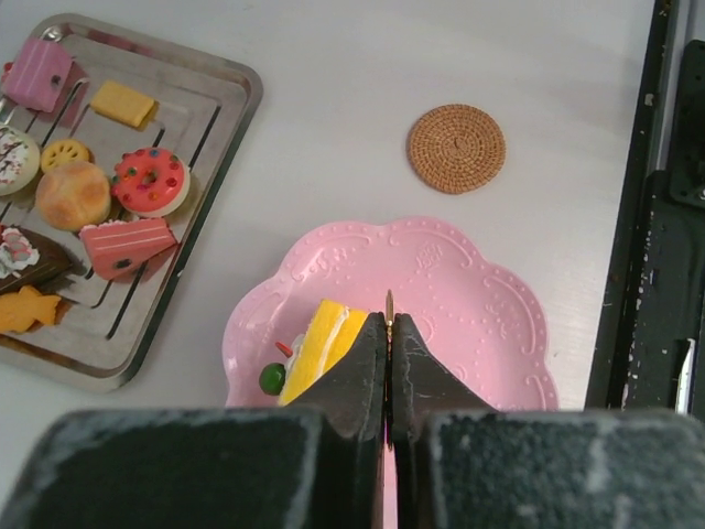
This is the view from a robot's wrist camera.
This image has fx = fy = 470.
Jaw opening for the cake slice at (x=122, y=243)?
Answer:
Approximately 43 mm.
Which would the camera see as farther away: the yellow toy cake at (x=306, y=368) or the tray at (x=86, y=352)?
Answer:
The tray.
What's the z-distance of the cake slice at (x=122, y=243) from the camera?
Answer:
Approximately 425 mm.
